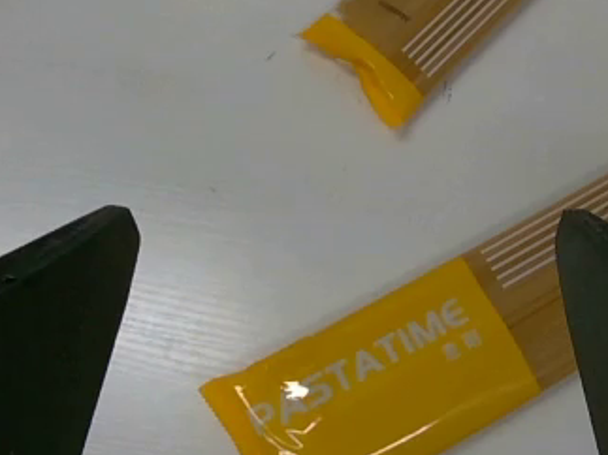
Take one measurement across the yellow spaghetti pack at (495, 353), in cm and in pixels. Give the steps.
True size: about 8.4 cm
Edge pixels: (442, 264), (524, 402)
Size in pixels = sqrt((524 - 442)^2 + (402 - 264)^2) = 161 px
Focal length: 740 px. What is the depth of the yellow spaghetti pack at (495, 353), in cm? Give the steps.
Distance from the camera = focal length * true size / size in pixels = 740 * 8.4 / 161 = 38.6 cm
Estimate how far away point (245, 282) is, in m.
0.430
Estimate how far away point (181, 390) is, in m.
0.408
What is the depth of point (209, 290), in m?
0.428
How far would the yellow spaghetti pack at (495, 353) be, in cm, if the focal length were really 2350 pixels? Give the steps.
Distance from the camera = focal length * true size / size in pixels = 2350 * 8.4 / 161 = 122.6 cm
